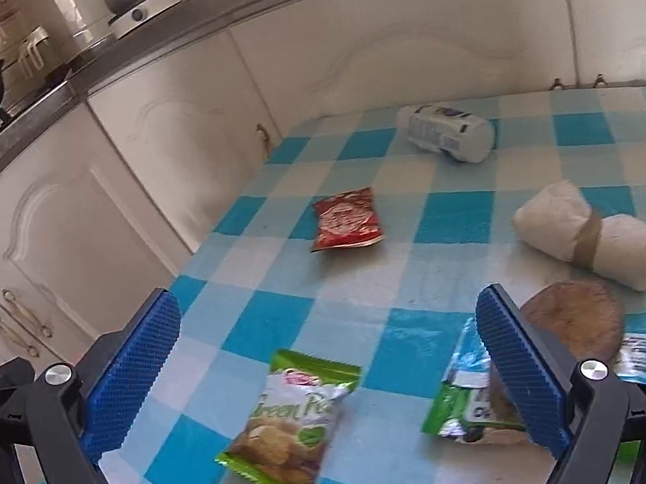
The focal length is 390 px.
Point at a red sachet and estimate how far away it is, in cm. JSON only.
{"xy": [348, 218], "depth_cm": 29.8}
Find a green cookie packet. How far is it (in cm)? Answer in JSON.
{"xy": [278, 451], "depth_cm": 16.0}
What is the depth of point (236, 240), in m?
0.354
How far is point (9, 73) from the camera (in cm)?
79.2
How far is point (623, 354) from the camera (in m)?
0.138
